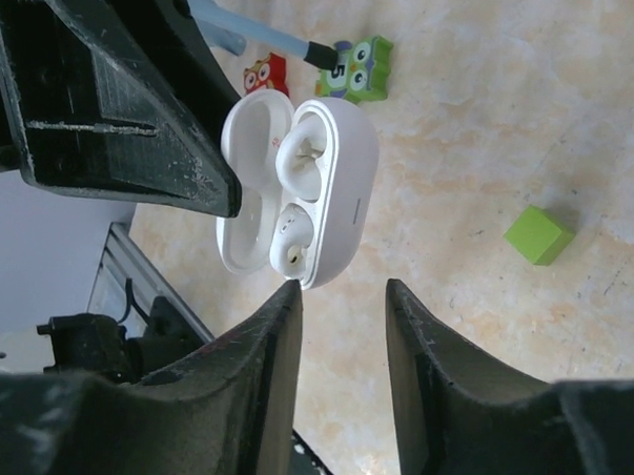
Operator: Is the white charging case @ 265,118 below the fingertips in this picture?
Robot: Nope.
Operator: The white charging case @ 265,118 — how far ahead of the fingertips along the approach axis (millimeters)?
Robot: 35 millimeters.
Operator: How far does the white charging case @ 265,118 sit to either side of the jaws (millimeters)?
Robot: 24 millimeters left.
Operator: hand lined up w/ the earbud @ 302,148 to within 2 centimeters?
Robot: Nope.
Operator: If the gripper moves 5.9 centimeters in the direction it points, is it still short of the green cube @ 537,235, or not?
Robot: Yep.
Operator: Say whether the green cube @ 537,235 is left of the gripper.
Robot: Nope.
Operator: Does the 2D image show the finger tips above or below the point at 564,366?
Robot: Above.
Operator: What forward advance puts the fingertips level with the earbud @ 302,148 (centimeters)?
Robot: 2.5 centimeters.
